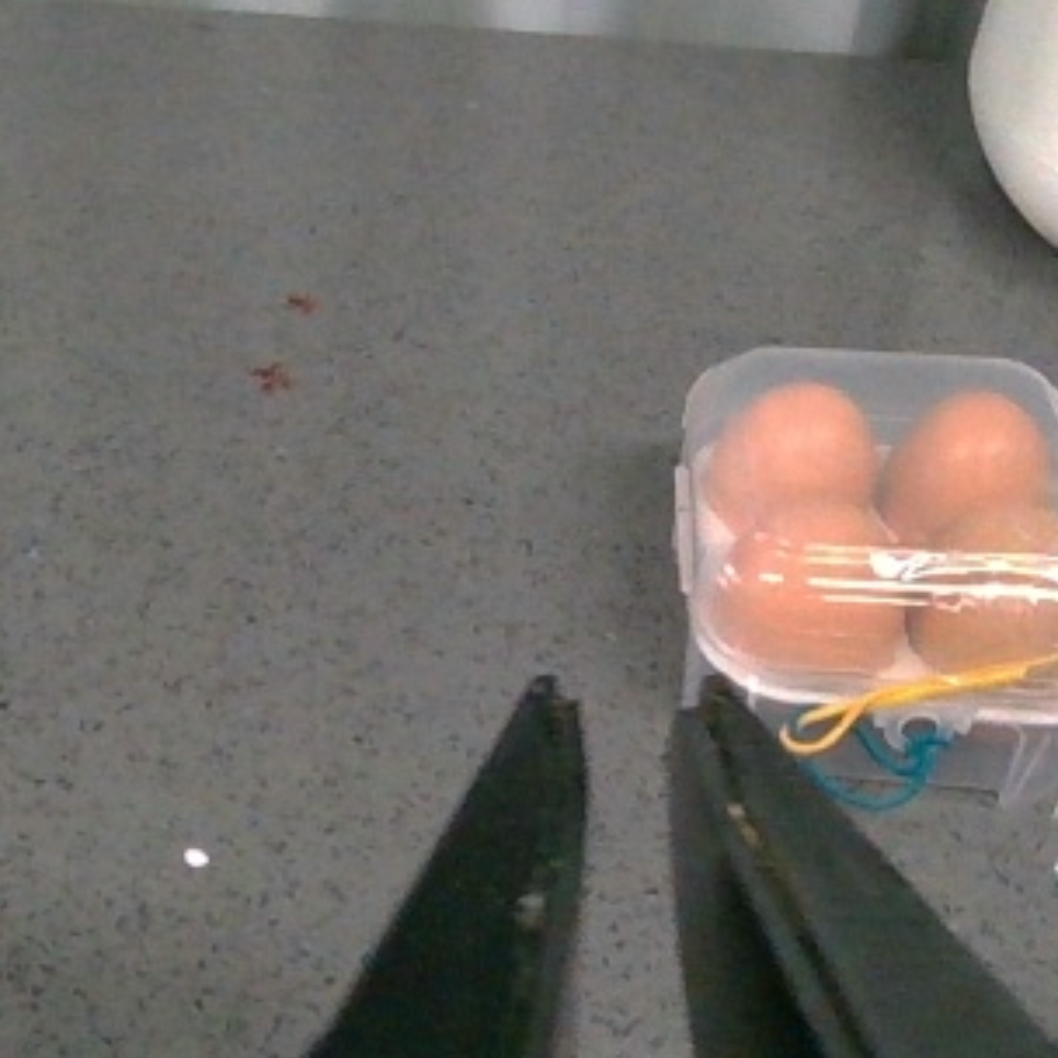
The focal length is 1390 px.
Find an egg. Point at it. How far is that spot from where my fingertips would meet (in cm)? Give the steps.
Where the fingertips would meet: pixel (609, 728), depth ≈ 10.2 cm
Egg: pixel (972, 450), depth ≈ 34.2 cm
Ahead = object depth − fingertip depth = 34.2 − 10.2 = 24.0 cm
Right of the fingertips ≈ 11.1 cm
Down from the fingertips ≈ -1.8 cm
Total distance = √(ahead² + right² + down²) = √(24.0² + 11.1² + (-1.8)²) = 26.5 cm
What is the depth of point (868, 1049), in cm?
6.5
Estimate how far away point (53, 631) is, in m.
0.356
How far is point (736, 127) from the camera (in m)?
0.646
